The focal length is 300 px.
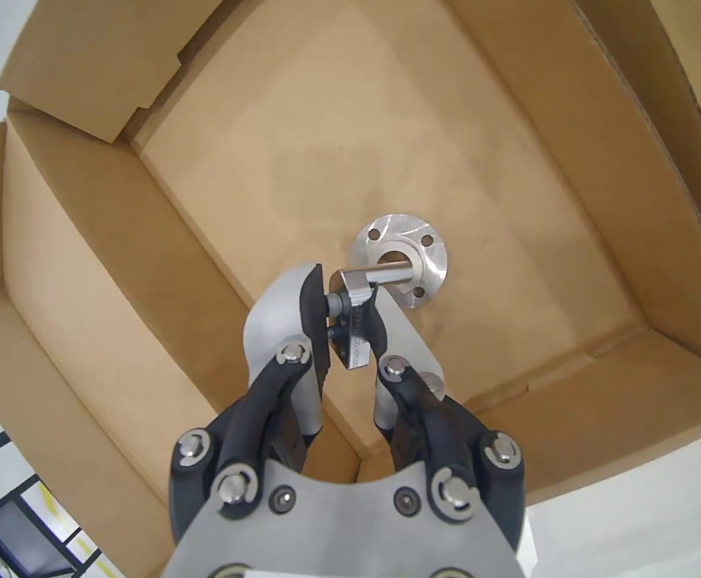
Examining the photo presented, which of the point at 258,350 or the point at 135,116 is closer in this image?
the point at 258,350

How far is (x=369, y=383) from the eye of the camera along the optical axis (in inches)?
7.92

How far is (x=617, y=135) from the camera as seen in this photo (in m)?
0.125

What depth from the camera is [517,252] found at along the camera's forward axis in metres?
0.163

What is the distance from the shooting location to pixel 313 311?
0.119m

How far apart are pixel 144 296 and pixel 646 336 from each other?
27.0cm

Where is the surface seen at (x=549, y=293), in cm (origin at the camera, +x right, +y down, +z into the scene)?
(10.6, 0.3, 16.4)

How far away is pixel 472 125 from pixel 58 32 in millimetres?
207

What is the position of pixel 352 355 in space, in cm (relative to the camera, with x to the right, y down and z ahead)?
(0.1, 3.1, 13.9)

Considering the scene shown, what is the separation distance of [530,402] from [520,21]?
7.49 inches

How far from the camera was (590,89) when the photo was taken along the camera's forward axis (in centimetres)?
12.4

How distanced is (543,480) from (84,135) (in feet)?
1.027

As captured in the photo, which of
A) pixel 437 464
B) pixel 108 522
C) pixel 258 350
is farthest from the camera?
pixel 108 522

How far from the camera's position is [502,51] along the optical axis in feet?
0.462

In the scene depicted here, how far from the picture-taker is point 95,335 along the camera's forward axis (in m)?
0.189

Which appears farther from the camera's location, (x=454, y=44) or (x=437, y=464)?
(x=454, y=44)

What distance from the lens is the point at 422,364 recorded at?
99mm

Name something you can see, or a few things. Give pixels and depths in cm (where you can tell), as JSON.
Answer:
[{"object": "rod", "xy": [356, 336], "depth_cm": 13.4}, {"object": "round silver flange", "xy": [400, 260]}]
